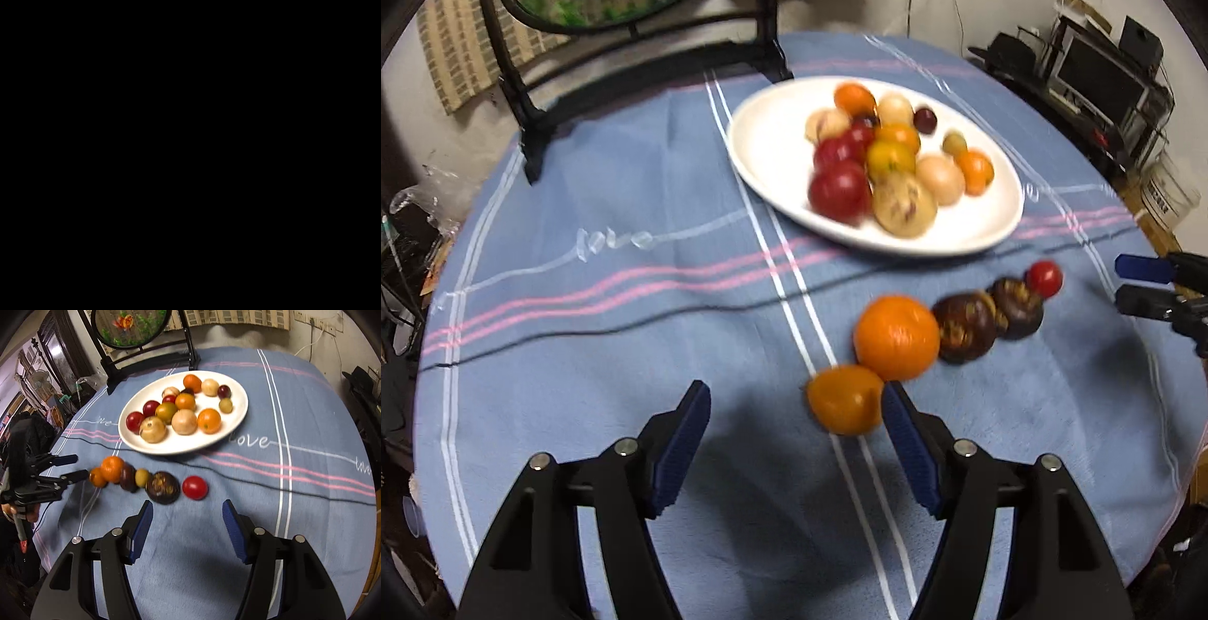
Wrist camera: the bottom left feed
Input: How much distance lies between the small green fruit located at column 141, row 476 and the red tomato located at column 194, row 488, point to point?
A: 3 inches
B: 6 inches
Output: A
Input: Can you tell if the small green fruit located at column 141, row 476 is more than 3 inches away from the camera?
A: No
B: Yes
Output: B
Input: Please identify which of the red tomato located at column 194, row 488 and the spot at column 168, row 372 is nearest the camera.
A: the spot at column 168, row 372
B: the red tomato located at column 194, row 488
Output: B
